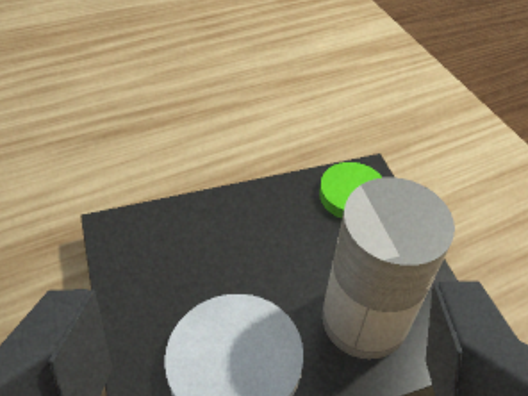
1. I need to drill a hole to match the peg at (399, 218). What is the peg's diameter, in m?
0.037m
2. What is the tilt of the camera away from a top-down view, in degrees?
40°
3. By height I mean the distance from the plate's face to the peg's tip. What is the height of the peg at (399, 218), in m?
0.067m
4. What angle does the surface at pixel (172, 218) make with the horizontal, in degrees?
0°
